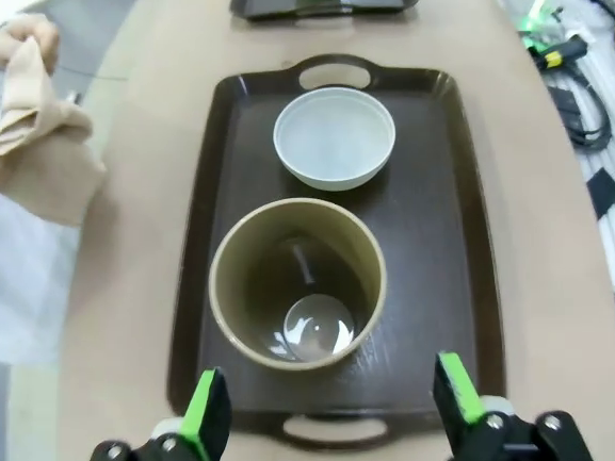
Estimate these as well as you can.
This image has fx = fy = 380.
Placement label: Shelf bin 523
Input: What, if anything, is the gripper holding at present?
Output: Nothing.
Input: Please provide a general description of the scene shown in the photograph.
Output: A dark brown tray with cut-out handles rests on a beige surface and carries a white bowl and a tan cylindrical container with a clear object inside. Two green-tipped gripper fingers appear at the bottom, and a hand with a beige cloth is visible at the left. Part of another dark object is at the top, and cables lie at the upper right.
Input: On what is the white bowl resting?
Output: The white bowl is resting on a dark brown tray.
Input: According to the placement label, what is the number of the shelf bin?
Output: Shelf bin 523
Input: State how much farther from the camera the spot at (518, 226) is than the spot at (127, 426). In meters, please. Number only.
Output: 0.055
